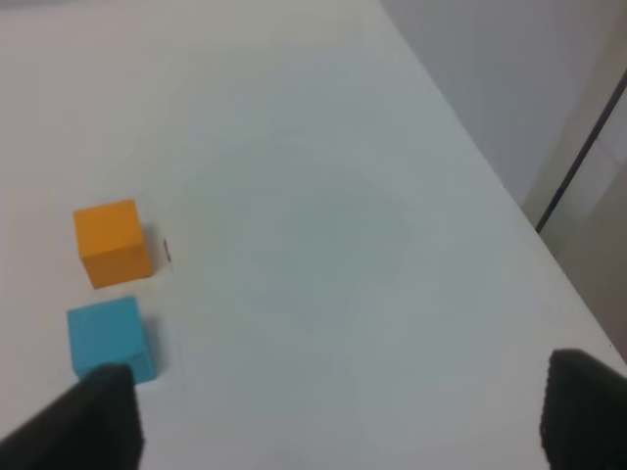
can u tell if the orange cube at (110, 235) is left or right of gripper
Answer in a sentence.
The orange cube at (110, 235) lies to the gripper's left.
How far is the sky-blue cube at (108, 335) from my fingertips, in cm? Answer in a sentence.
The gap between the jaw tips and the sky-blue cube at (108, 335) is about 25.9 cm.
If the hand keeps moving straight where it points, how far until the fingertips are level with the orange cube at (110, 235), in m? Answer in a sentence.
The approach-axis offset between the TCP and the orange cube at (110, 235) is 0.263 m.
